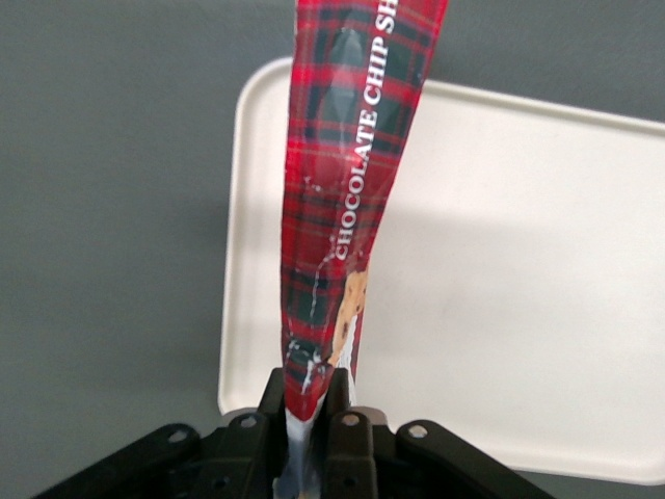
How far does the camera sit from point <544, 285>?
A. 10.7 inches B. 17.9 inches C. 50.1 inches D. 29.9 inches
A. 10.7 inches
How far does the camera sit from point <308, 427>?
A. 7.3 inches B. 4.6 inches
B. 4.6 inches
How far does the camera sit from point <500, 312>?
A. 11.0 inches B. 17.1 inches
A. 11.0 inches
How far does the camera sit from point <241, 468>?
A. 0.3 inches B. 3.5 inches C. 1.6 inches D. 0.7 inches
B. 3.5 inches
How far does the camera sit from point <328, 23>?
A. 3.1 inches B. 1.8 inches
A. 3.1 inches
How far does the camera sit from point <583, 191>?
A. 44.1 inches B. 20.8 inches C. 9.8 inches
C. 9.8 inches
